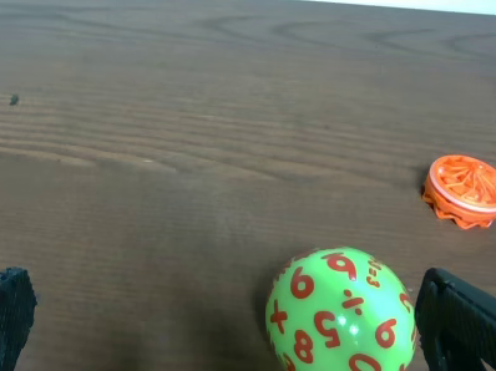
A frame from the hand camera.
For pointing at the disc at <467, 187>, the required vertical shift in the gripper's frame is down.
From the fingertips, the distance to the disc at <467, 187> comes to 23.9 cm.
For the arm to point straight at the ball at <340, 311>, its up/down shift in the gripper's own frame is 5.4 cm down.
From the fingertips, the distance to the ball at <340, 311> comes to 8.4 cm.
